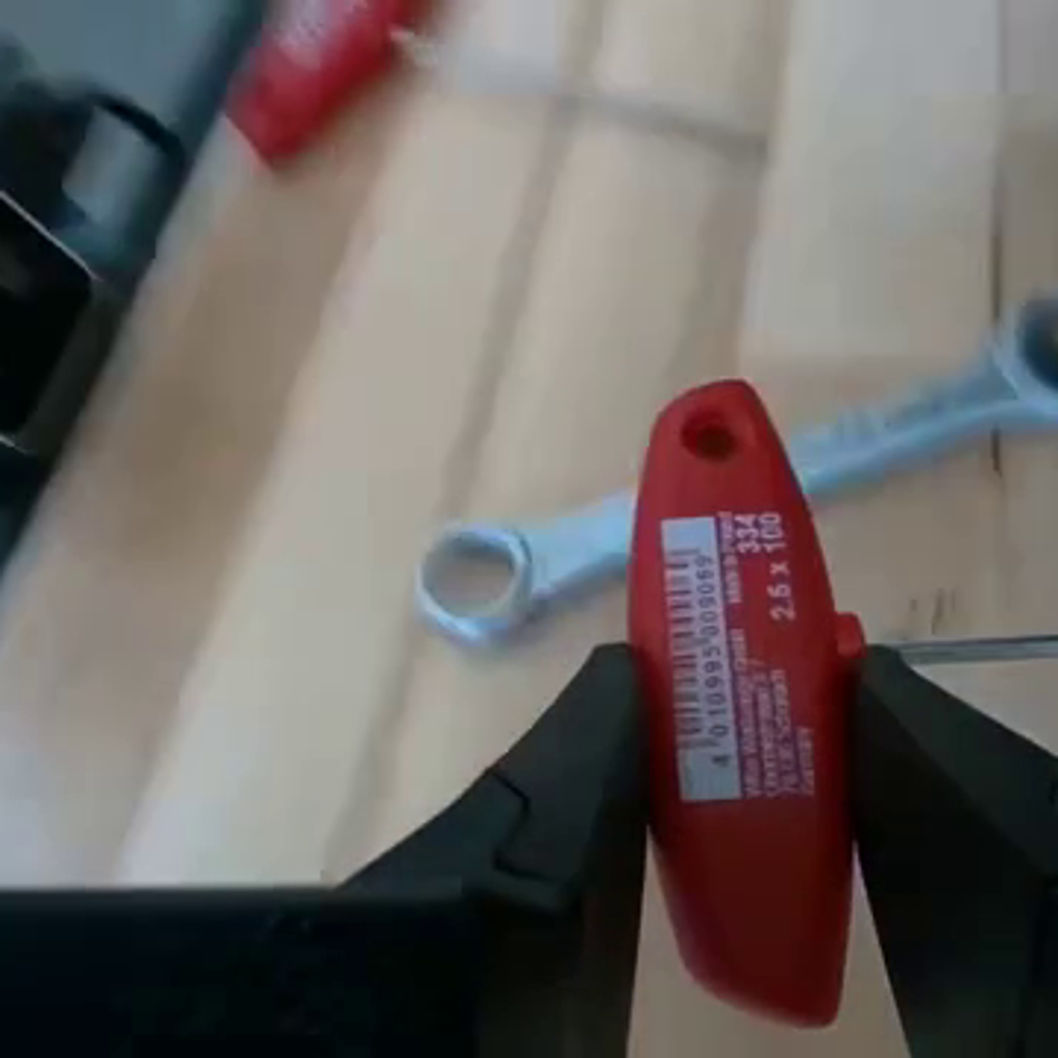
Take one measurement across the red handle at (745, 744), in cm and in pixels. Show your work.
Actual span ≈ 6.9 cm
Edge pixels: (745, 383), (745, 1003)
Span in the image = 1003 − 383 = 620 px
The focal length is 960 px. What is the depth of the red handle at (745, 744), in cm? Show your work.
Depth = focal length × actual span / span in the image = 960 × 6.9 / 620 = 10.7 cm
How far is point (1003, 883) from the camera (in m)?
0.065
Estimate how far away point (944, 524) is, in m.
0.153
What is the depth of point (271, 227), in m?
0.221
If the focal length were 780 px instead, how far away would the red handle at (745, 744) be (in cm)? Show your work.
Depth = focal length × actual span / span in the image = 780 × 6.9 / 620 = 8.7 cm
